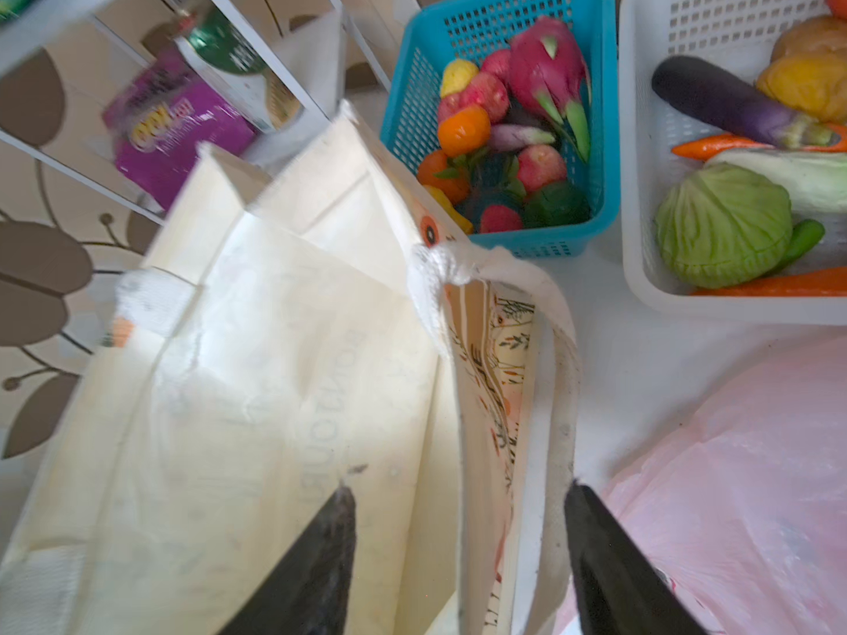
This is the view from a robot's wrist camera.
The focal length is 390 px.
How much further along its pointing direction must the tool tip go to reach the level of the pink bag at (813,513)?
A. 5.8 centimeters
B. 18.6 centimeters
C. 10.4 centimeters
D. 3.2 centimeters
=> C
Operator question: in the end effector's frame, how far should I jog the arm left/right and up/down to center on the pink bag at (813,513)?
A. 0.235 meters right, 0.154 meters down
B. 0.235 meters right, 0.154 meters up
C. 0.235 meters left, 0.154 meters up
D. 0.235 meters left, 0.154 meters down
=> A
